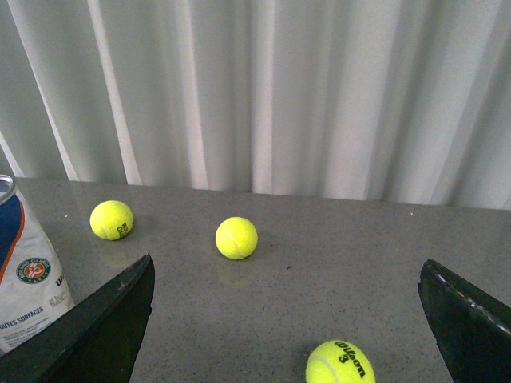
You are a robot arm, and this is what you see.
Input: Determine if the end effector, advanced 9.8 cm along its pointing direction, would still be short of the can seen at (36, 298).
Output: Yes.
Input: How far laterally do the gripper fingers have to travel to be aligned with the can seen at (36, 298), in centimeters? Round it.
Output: 22 cm left, roughly.
